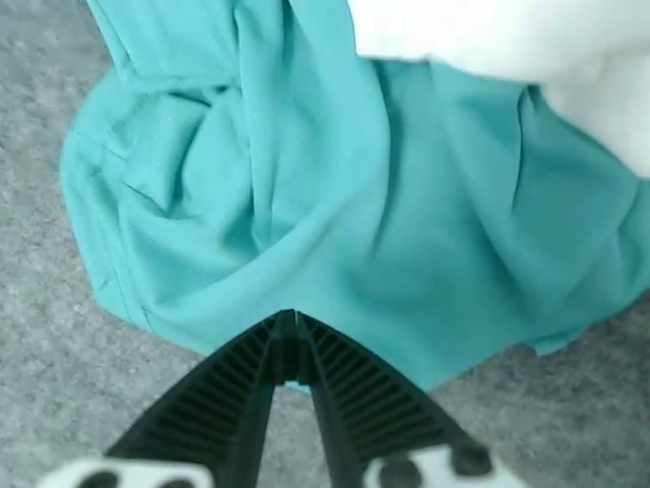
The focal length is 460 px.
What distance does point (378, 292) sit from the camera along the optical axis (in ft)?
0.48

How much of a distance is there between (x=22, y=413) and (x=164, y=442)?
0.13m

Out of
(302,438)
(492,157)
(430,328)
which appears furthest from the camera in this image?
(302,438)

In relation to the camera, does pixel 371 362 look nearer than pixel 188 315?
Yes

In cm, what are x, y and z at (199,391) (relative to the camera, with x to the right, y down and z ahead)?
(-2.6, 3.0, 9.7)

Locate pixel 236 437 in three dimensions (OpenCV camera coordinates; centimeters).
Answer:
(-1.6, 3.6, 8.6)

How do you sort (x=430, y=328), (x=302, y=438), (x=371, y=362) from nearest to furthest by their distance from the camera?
(x=371, y=362) < (x=430, y=328) < (x=302, y=438)

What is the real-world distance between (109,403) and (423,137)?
14.8cm

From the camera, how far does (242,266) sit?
147 millimetres

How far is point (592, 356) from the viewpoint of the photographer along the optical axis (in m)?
0.16

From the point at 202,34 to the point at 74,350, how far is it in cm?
12.2

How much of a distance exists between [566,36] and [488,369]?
109 millimetres

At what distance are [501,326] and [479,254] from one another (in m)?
0.03

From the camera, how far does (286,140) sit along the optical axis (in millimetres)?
143

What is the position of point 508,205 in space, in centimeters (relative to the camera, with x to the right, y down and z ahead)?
(5.3, -1.2, 13.3)

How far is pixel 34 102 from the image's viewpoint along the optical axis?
0.16 metres

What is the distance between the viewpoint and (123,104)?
0.512 feet

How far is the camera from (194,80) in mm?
149

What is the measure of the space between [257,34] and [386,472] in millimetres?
127

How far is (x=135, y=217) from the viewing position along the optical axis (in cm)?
15.3

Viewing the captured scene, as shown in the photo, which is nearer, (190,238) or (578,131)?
(578,131)

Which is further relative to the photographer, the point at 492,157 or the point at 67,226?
the point at 67,226

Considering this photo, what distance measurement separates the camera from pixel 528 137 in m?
0.13
